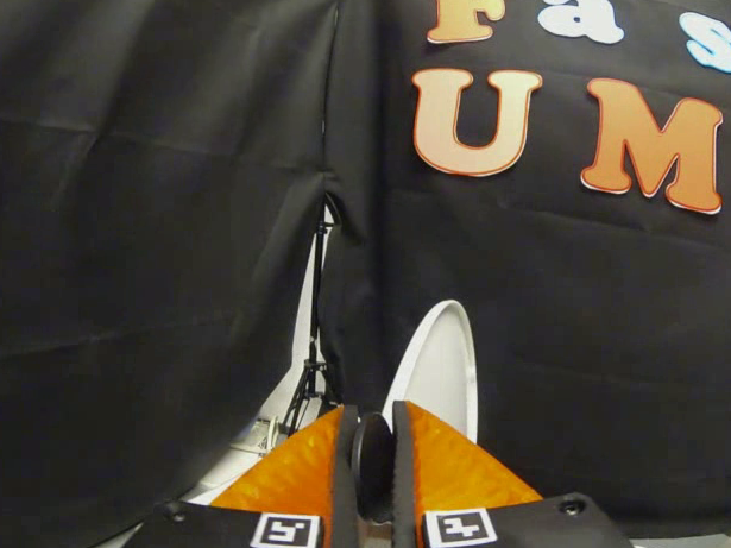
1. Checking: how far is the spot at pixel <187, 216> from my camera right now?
Depth: 696 mm.
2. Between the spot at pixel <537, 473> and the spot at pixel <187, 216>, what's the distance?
It comes to 1205 mm.
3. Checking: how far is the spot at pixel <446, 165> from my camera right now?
The depth is 958 mm.
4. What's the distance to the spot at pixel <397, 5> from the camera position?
959 mm or so.
